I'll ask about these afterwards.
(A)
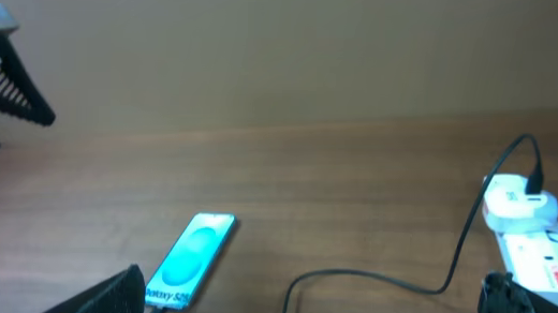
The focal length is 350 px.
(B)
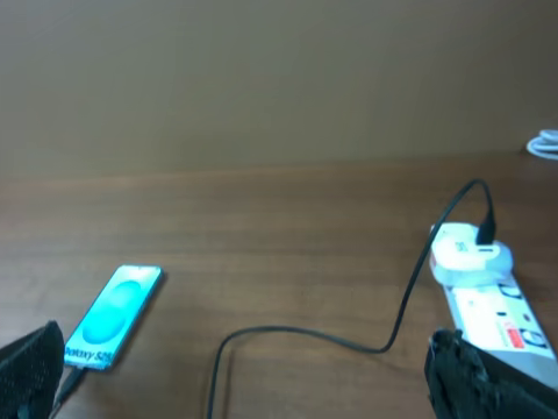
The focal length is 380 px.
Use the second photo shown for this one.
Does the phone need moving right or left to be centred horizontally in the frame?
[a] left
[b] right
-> b
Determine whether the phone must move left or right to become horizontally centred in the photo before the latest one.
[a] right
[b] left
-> a
